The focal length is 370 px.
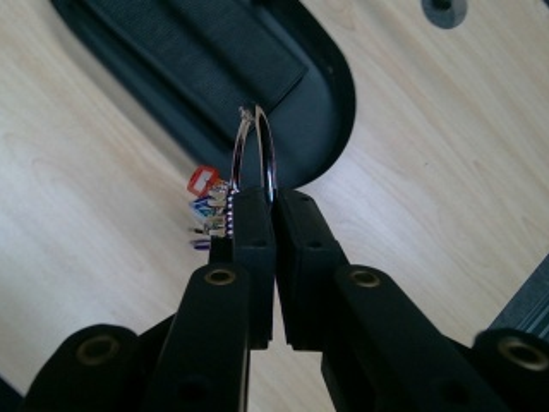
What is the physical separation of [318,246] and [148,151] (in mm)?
258

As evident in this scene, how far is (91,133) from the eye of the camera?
11.65 inches

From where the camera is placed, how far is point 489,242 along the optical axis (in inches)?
15.18

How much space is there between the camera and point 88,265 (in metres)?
0.293

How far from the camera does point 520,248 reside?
0.394 meters

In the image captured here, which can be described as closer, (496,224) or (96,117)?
(96,117)

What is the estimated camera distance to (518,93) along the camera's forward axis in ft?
1.299

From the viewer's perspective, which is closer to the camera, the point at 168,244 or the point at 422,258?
the point at 168,244

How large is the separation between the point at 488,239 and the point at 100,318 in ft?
1.207

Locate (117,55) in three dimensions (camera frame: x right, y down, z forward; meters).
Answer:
(-0.131, -0.125, 0.298)

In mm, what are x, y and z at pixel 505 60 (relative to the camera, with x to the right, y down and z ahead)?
(229, -145, 393)

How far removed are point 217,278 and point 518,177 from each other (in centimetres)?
41.2

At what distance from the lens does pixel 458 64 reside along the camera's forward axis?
38.1 cm

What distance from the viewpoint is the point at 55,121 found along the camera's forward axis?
28.9 cm

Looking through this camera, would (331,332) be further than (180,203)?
No

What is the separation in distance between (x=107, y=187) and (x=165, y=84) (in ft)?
0.325

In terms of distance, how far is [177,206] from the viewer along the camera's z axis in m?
0.312

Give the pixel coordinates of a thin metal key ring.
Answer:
(254, 150)
